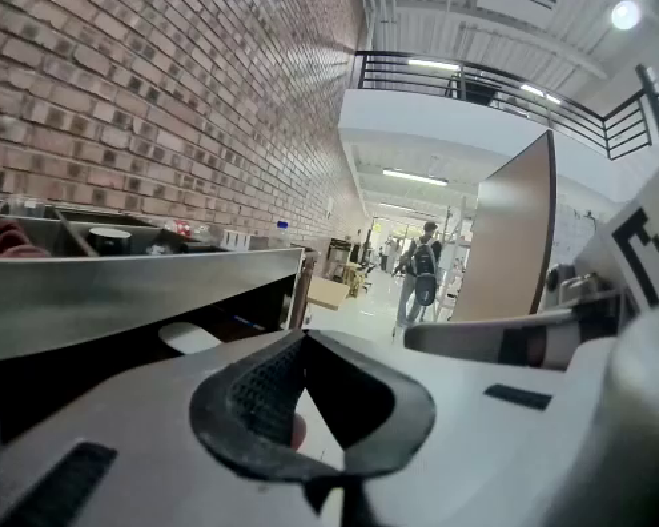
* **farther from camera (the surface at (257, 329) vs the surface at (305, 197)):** The surface at (305, 197)
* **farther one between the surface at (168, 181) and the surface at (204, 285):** The surface at (168, 181)
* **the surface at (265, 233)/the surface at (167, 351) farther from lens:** The surface at (265, 233)
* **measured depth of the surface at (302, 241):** 212.1 centimeters
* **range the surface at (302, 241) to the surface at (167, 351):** 179.8 centimeters
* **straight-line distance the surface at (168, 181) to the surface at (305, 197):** 139.4 centimeters
